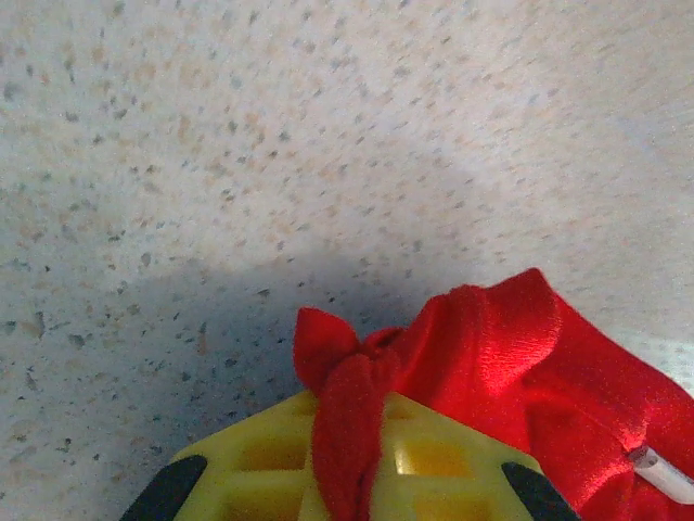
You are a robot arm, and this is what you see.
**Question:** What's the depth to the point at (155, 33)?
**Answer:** I'd estimate 11.1 cm.

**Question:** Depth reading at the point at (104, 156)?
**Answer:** 10.6 cm from the camera.

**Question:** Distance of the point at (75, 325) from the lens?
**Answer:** Looks like 10.5 cm.

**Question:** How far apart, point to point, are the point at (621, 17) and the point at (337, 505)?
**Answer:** That's roughly 31.1 cm.

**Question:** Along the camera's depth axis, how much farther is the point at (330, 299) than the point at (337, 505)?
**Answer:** Roughly 9.2 cm farther from the camera.

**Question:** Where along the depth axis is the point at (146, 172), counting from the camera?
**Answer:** About 11.2 cm.

